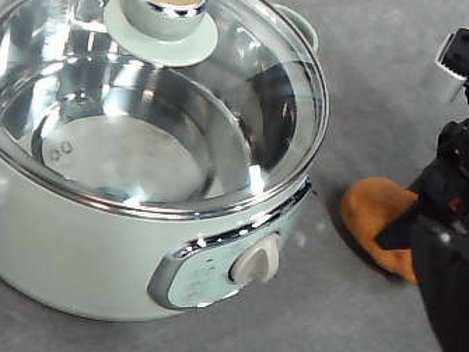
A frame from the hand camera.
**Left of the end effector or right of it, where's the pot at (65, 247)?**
left

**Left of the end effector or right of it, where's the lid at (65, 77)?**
left

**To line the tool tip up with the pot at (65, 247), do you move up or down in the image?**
down

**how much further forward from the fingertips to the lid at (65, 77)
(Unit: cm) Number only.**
34.9

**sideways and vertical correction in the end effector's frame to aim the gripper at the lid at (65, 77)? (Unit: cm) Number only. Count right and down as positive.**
-10.2, 7.1

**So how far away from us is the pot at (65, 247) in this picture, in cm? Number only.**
34.6

